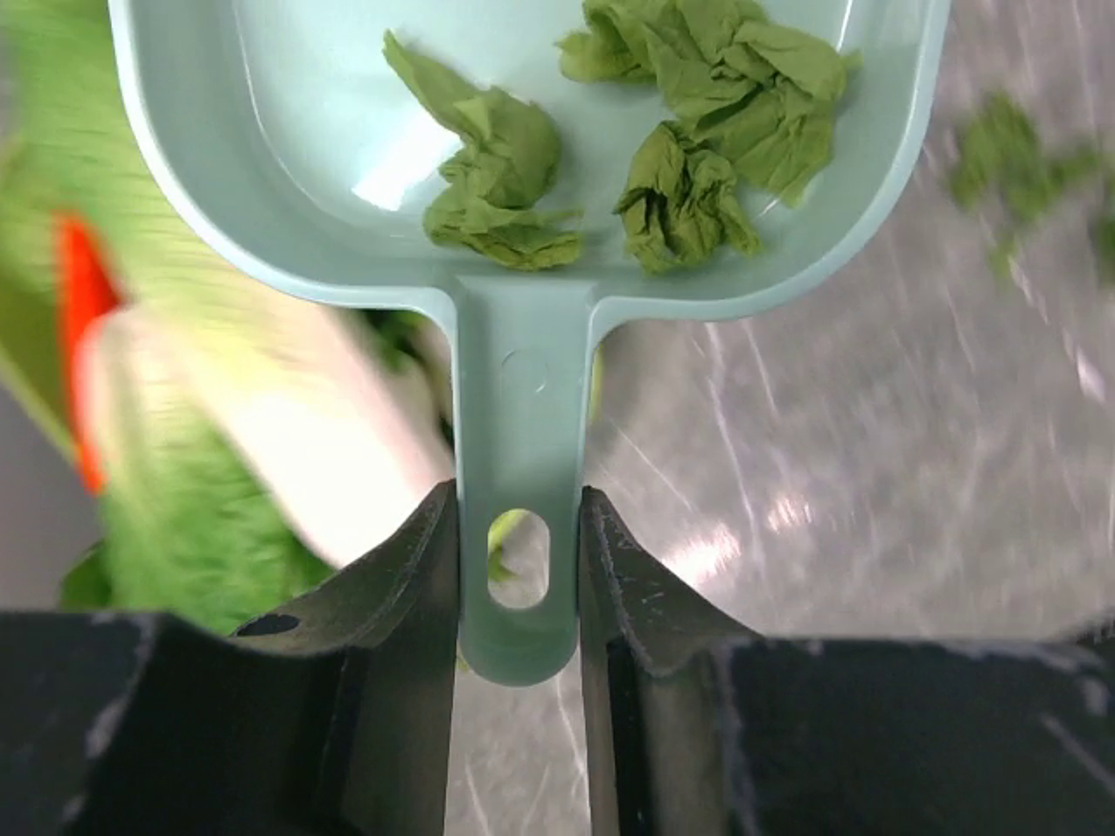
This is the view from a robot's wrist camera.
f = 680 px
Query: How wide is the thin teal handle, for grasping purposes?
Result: 24 mm
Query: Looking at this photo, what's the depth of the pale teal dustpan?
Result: 144 mm
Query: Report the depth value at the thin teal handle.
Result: 130 mm
